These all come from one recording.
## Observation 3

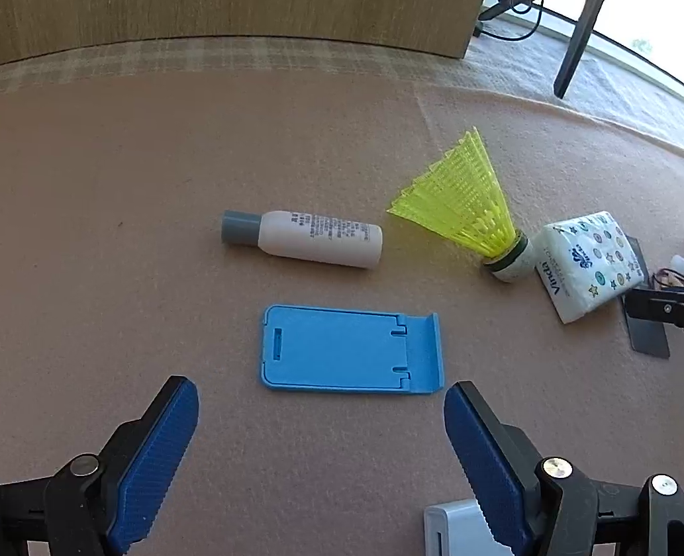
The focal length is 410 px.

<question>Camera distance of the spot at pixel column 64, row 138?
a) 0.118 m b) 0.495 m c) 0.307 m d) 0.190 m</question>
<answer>d)</answer>
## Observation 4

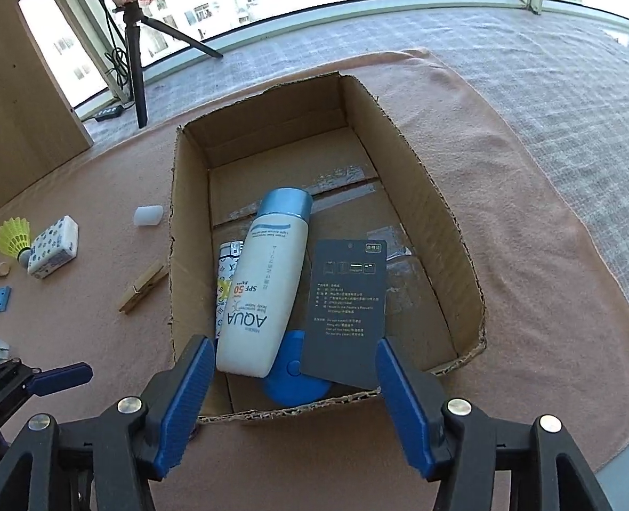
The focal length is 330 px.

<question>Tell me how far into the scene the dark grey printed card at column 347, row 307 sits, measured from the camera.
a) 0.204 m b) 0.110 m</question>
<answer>a)</answer>
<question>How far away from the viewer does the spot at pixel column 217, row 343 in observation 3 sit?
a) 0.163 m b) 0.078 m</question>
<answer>a)</answer>
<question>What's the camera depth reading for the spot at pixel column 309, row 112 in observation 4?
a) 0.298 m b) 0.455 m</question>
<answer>a)</answer>
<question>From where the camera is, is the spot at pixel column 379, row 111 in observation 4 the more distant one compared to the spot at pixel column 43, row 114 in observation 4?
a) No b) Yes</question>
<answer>a)</answer>
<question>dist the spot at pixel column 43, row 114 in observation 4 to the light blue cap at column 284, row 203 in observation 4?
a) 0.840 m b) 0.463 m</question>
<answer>b)</answer>
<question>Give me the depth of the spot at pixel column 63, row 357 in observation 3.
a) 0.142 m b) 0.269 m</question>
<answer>a)</answer>
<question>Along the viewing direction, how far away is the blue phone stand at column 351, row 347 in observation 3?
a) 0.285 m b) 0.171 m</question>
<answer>b)</answer>
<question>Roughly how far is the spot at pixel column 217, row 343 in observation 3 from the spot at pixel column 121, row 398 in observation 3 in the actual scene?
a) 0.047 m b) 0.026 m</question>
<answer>a)</answer>
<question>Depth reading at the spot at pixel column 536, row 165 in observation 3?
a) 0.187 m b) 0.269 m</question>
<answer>b)</answer>
